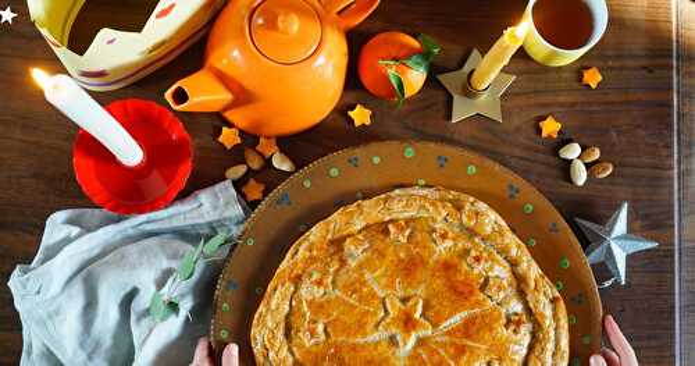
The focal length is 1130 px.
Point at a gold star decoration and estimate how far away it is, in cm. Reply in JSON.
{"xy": [471, 103], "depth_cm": 102.4}
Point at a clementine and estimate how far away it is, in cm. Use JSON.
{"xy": [395, 64], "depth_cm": 96.6}
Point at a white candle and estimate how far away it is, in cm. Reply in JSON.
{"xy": [89, 116], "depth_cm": 83.9}
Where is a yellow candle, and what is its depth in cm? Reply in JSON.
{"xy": [498, 56], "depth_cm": 94.4}
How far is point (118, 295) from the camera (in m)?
0.971
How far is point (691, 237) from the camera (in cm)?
104.6
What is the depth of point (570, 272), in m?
0.973
